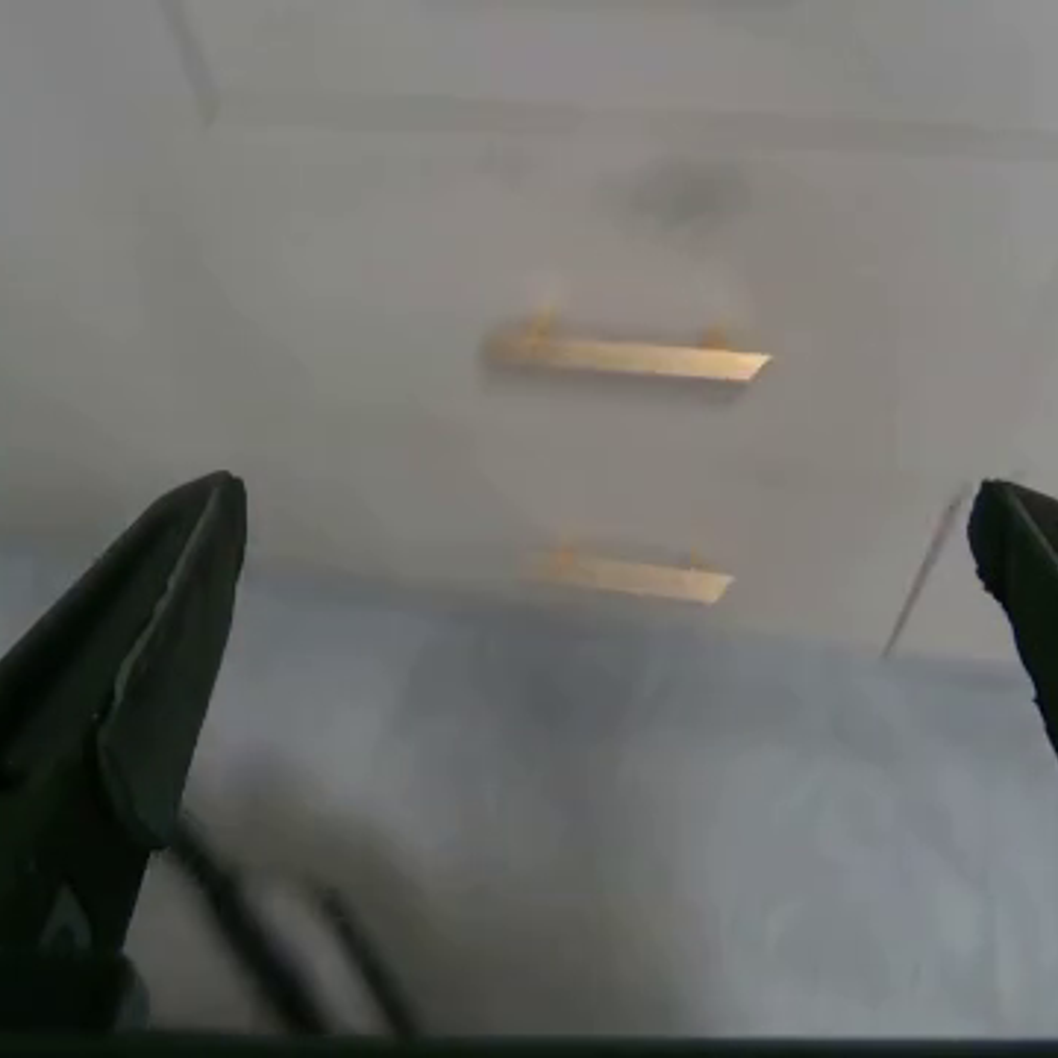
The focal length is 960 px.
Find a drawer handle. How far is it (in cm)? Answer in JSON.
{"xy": [656, 577], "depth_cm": 74.0}
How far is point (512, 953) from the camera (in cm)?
70.8
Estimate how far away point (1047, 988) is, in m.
0.649
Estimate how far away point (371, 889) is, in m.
0.737
